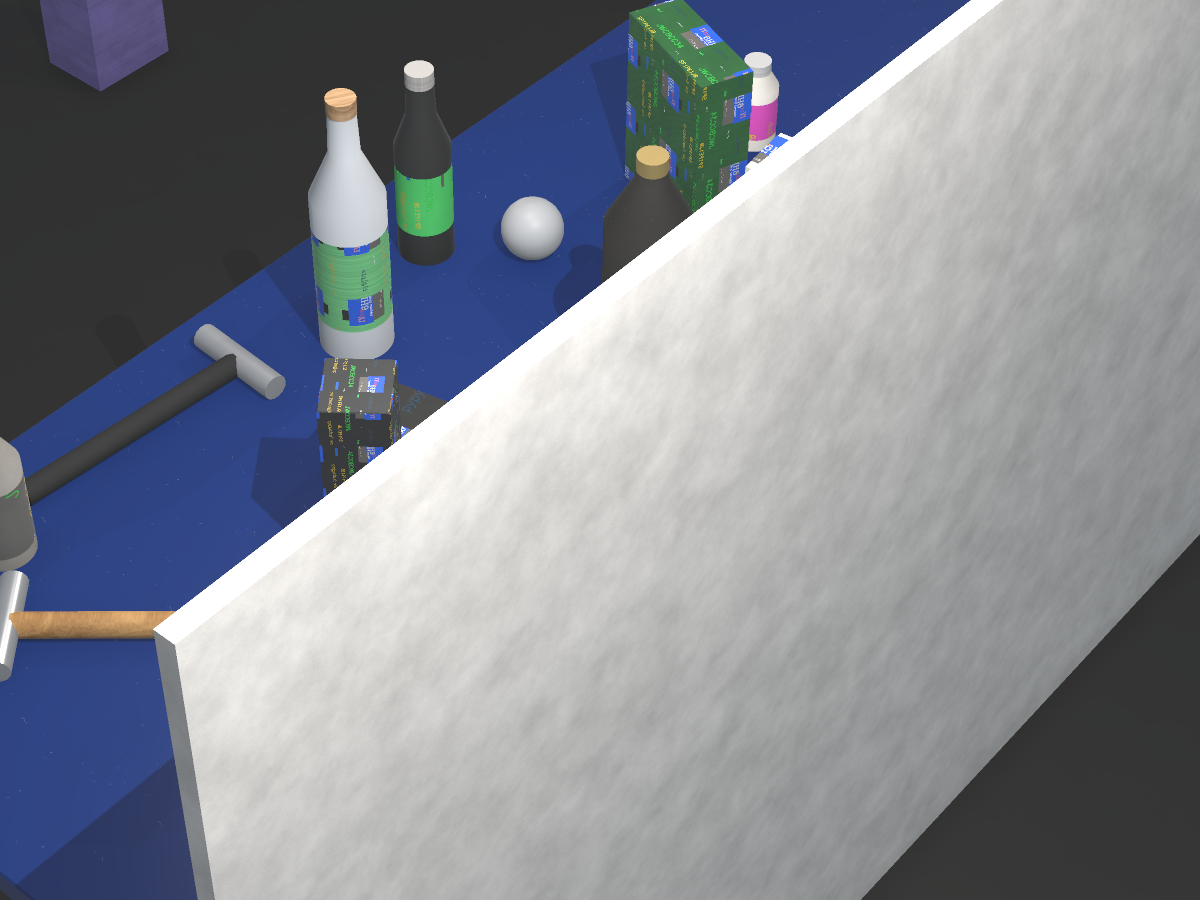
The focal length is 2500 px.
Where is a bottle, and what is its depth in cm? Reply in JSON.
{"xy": [350, 241], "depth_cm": 242.3}
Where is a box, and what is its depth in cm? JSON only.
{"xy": [687, 100], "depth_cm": 255.2}
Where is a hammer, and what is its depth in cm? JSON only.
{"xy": [161, 409], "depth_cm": 244.6}
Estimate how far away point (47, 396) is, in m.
3.575
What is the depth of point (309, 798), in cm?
180.3
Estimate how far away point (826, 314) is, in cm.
211.5
